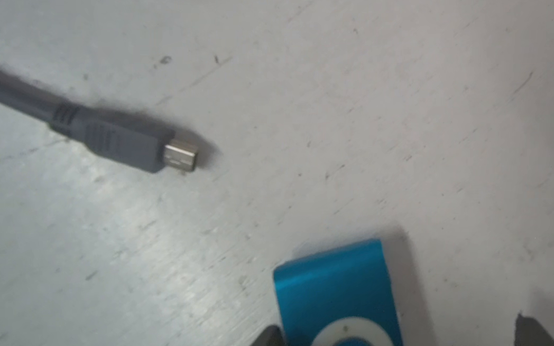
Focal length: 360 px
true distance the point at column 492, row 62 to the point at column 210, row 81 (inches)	3.5
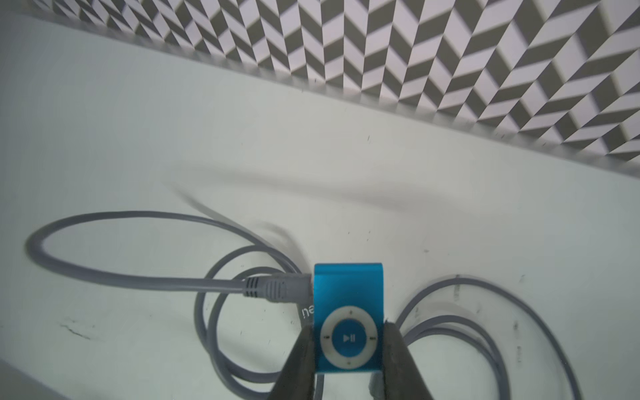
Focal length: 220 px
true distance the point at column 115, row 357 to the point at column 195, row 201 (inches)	5.3
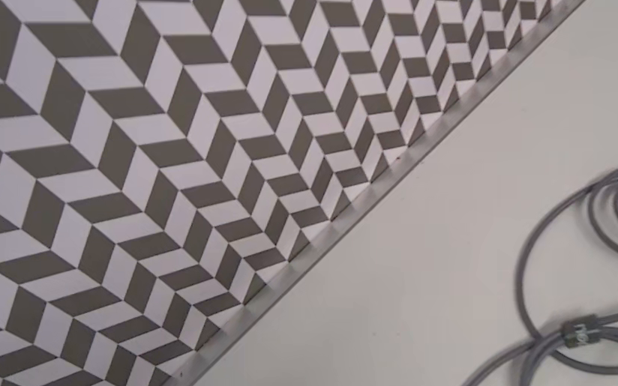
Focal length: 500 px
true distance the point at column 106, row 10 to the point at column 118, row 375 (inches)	10.1
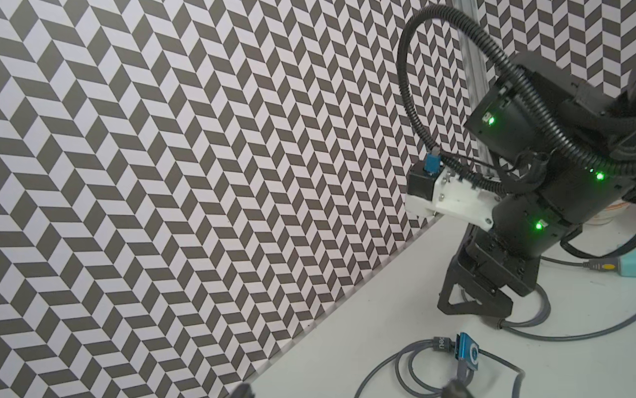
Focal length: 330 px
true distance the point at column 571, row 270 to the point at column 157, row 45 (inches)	24.7
